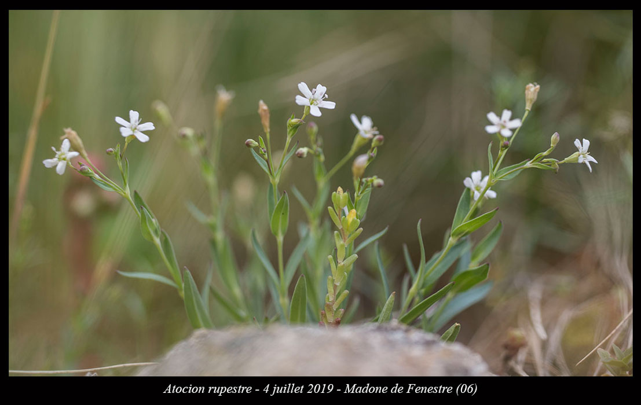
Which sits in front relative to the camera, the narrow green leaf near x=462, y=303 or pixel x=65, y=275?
The narrow green leaf near x=462, y=303.
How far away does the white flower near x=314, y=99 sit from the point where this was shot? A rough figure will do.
About 20 cm.
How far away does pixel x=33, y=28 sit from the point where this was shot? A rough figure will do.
About 32 cm.
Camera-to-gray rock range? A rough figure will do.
About 18 cm.
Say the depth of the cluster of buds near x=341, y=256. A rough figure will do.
About 20 cm.
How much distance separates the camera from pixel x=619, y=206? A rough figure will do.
About 30 cm.
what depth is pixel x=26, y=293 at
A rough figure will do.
About 31 cm.
